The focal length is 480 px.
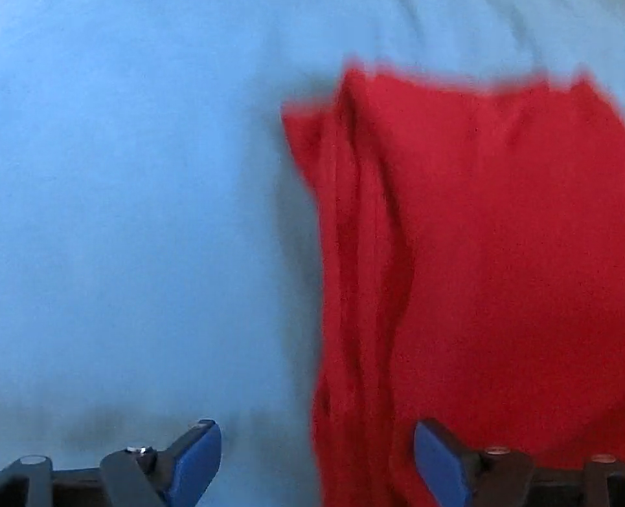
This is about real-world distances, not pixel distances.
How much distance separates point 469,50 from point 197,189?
0.829ft

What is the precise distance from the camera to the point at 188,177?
0.727 feet

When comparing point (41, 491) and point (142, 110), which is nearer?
point (41, 491)

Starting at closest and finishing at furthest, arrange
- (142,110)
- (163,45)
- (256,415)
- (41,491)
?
(41,491) → (256,415) → (142,110) → (163,45)

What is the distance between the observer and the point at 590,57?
39.6cm

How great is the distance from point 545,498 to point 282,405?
0.100 m

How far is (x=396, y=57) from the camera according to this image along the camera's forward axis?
0.315 metres

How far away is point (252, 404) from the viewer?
16.1cm

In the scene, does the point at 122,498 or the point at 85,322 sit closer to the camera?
the point at 122,498

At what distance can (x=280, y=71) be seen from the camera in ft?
0.938

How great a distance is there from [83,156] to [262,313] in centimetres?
12.9

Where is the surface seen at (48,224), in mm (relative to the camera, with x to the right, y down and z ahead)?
(-119, -17, 197)

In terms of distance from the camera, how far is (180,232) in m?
0.202

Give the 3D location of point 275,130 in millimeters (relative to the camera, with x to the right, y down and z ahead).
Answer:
(-19, -65, 249)

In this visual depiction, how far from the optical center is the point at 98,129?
0.238 meters

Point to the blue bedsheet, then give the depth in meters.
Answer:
(51, 209), 0.203 meters

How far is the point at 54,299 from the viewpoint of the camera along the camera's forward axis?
0.575ft

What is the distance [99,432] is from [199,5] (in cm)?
31.8

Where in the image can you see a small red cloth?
[504,273]
